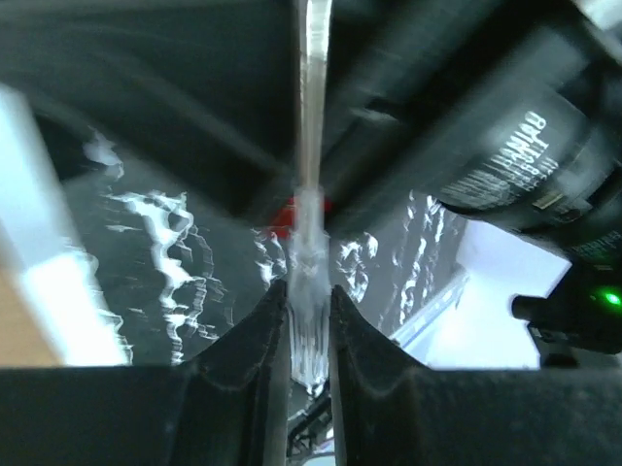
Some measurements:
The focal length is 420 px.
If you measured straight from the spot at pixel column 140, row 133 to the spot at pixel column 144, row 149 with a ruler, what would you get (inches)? 0.2
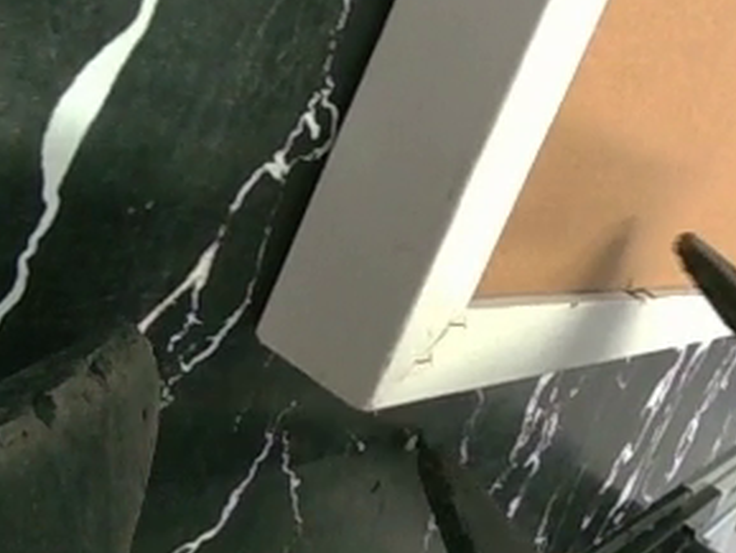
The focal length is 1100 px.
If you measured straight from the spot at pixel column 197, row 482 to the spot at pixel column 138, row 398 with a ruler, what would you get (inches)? 2.2
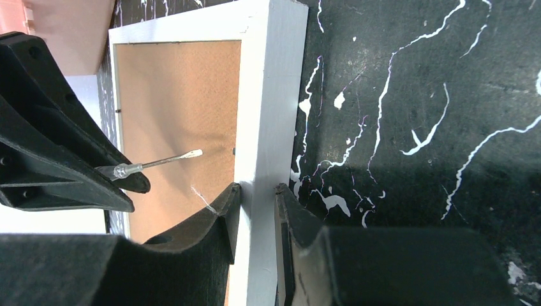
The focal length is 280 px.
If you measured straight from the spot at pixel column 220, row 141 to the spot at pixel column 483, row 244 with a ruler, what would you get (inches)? 6.3
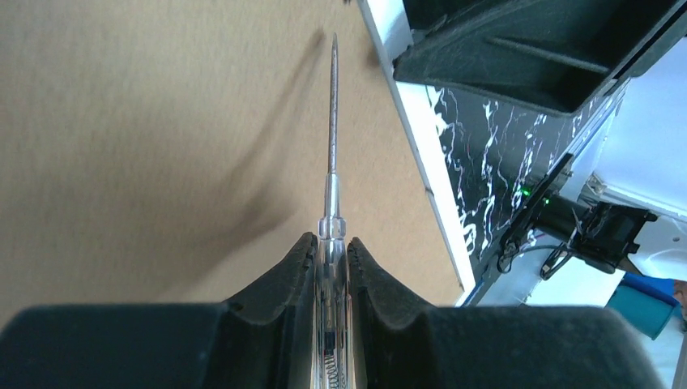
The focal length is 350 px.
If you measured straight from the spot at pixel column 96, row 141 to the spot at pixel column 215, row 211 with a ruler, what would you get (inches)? 1.8
